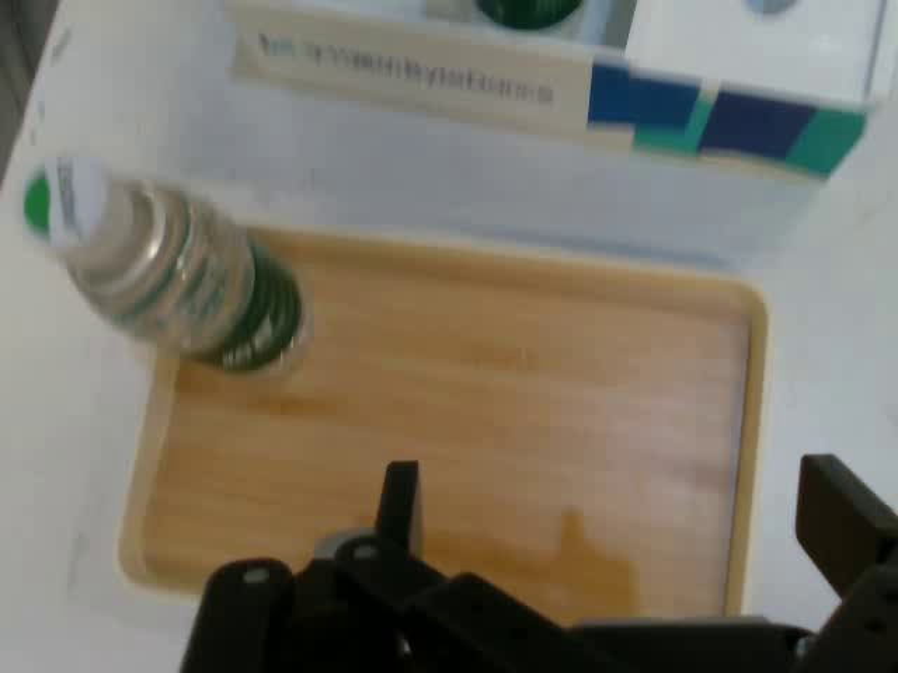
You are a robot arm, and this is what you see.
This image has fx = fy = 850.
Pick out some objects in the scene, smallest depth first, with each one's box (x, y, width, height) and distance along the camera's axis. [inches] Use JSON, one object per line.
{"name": "clear plastic bottle", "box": [24, 157, 286, 216], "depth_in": 11.6}
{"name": "white cardboard box", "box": [227, 0, 671, 178], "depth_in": 14.0}
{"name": "wooden tray", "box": [121, 233, 645, 391], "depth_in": 16.4}

